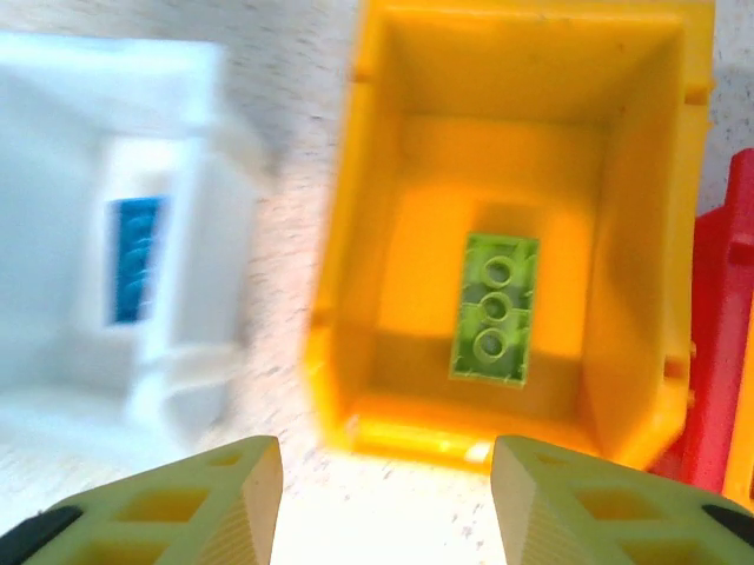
<question>Which one, the yellow bin @ [335, 293] or the white bin @ [200, 236], is closer to the gripper's fingertips?</question>
<answer>The yellow bin</answer>
<question>Is the lime-green brick @ [495, 306] or the blue brick @ [136, 258] located farther from the gripper's fingertips?</question>
<answer>The blue brick</answer>
